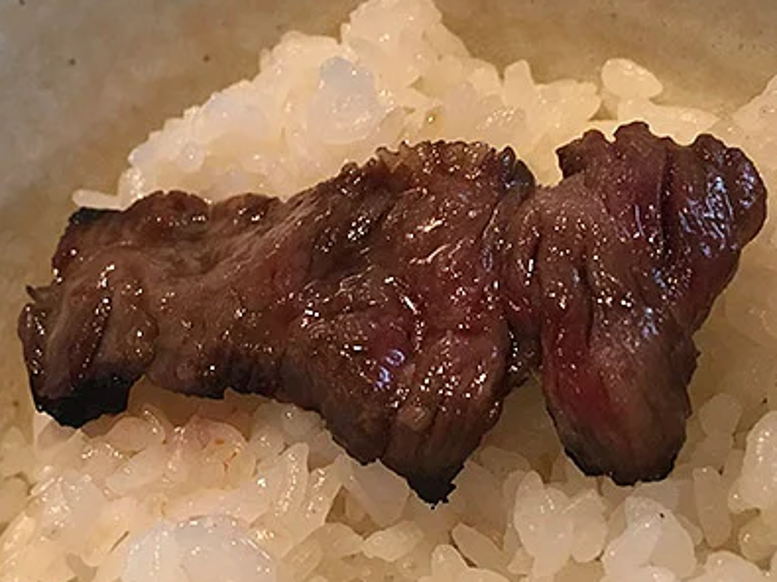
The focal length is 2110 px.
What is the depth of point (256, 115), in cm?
20.4
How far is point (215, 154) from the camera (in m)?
0.205
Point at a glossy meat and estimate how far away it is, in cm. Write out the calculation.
Position in the image: (416, 301)
Opposite edges: (20, 325), (728, 278)
Apparent size = √((728 - 20)² + (325 - 278)²) = 710 px
True size ≈ 6.0 cm
Depth = focal length × true size / apparent size = 2110 × 6.0 / 710 = 17.8 cm
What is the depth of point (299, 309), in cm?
18.3
